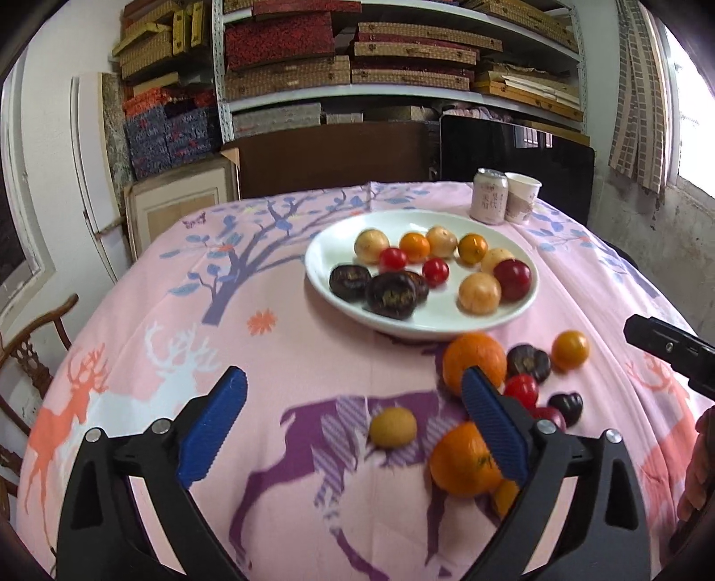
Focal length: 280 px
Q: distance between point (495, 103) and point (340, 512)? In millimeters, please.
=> 1482
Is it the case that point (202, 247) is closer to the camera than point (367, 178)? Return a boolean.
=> True
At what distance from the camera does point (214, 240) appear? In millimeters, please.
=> 421
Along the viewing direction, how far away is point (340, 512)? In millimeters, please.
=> 122
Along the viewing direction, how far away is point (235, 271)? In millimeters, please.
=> 333
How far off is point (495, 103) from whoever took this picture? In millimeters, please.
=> 936
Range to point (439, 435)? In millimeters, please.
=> 160
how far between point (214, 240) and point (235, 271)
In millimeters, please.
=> 137
